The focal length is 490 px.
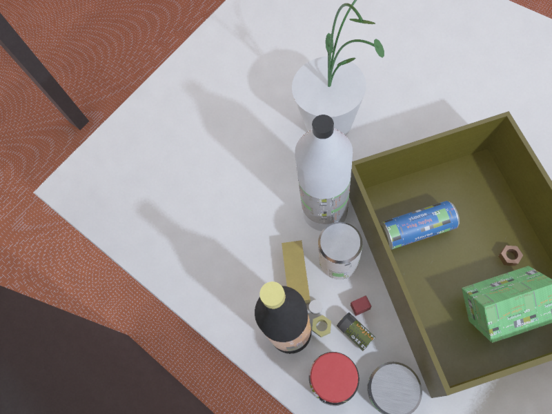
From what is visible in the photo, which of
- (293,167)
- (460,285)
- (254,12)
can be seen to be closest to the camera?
(460,285)

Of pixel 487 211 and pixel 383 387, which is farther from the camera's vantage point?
pixel 487 211

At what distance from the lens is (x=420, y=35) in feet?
3.591

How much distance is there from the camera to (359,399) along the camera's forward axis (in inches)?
32.03

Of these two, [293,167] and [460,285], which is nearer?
[460,285]

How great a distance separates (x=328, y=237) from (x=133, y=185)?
0.446 meters

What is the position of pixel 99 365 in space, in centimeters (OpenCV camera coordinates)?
(-41.7, 37.4, 114.9)

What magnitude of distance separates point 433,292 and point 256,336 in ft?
1.071

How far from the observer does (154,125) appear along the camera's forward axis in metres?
1.072

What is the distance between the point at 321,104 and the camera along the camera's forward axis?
901mm

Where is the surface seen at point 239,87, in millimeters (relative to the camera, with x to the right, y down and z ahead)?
(-83, -267, 1089)

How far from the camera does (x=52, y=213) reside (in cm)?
209.1

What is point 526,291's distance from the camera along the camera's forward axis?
0.758 m

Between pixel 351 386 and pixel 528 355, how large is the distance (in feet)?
1.081

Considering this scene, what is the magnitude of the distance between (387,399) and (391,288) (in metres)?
0.178

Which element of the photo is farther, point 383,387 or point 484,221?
point 484,221

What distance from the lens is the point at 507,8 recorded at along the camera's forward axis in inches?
43.28

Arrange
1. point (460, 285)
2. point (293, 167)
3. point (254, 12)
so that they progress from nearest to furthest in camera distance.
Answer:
point (460, 285)
point (293, 167)
point (254, 12)

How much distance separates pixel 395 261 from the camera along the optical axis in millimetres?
777

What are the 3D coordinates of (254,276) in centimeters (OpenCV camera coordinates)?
(-4.0, 13.1, 91.5)

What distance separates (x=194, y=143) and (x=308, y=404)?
56.7cm

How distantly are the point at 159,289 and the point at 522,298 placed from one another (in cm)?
62.8

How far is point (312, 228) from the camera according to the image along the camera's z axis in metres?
0.940
